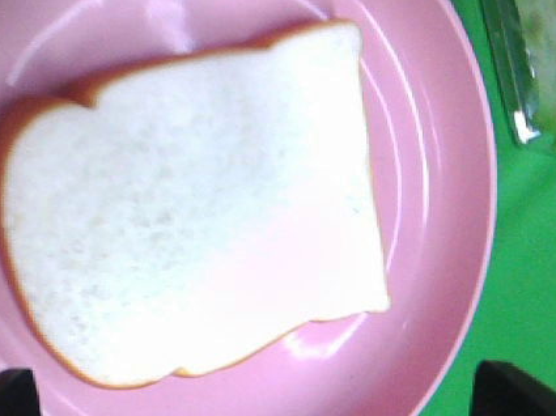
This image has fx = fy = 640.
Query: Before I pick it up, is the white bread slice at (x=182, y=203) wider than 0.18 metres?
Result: no
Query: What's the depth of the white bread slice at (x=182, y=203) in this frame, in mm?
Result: 198
